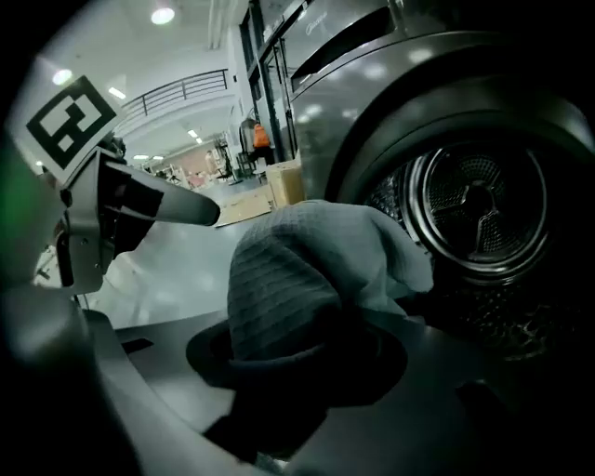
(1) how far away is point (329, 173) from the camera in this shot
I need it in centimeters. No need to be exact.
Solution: 18
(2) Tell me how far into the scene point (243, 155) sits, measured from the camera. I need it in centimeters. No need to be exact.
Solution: 334
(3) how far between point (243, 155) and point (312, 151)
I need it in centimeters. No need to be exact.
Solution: 400
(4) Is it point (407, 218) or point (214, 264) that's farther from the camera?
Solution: point (214, 264)
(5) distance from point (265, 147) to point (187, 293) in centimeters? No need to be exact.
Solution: 267
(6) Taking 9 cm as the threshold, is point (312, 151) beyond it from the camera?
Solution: Yep
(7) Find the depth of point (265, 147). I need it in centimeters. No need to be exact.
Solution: 242
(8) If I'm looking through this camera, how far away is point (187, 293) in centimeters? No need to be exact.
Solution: 76
